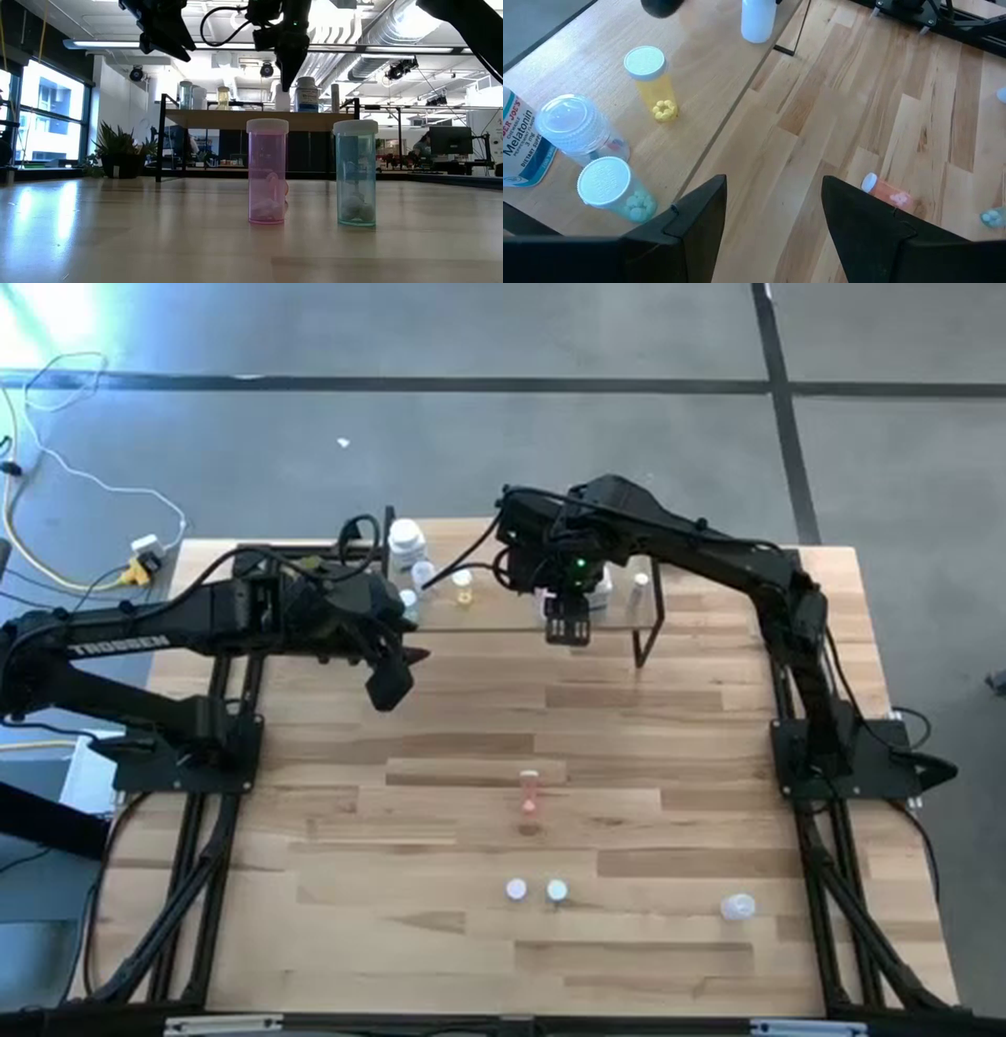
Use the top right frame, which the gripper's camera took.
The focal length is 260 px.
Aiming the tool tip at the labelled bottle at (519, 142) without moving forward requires 16 cm left and 0 cm up.
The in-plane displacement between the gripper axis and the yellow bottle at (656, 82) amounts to 8 cm left and 4 cm up.
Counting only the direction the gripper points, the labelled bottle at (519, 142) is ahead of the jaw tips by 5 cm.
